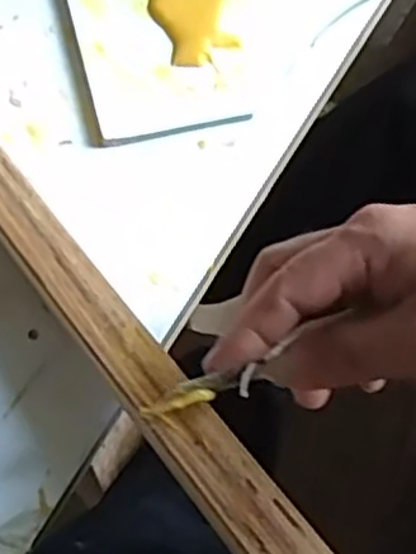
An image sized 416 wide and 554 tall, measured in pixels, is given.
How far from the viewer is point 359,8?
48.0 cm

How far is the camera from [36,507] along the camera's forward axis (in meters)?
0.36

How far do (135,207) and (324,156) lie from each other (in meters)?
0.24

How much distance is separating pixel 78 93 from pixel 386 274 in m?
0.23

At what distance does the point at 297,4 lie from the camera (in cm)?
47.9

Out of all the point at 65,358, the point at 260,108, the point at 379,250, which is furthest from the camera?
the point at 260,108

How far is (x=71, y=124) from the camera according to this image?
44.1 centimetres

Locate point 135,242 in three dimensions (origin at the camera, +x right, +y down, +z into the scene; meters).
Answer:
(-0.038, -0.018, 0.415)

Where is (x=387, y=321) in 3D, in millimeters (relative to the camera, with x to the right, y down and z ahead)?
(64, 16, 286)

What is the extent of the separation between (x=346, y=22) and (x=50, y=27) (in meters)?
0.18

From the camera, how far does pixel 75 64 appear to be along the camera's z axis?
0.45 metres

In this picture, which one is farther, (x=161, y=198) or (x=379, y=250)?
(x=161, y=198)

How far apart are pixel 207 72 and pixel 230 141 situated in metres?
0.04

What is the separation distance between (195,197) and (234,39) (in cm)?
10.3

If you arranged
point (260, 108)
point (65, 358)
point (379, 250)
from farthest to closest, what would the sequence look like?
point (260, 108) > point (65, 358) > point (379, 250)

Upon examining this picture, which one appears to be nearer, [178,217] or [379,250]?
[379,250]

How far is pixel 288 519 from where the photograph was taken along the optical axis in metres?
0.30

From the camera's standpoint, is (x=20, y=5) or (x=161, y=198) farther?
(x=20, y=5)

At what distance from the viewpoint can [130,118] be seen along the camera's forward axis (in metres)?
0.43

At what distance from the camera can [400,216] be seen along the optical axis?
11.50 inches

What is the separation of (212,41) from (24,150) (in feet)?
0.41

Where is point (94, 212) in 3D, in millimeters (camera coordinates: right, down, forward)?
(-60, -34, 422)

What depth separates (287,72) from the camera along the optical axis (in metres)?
0.46
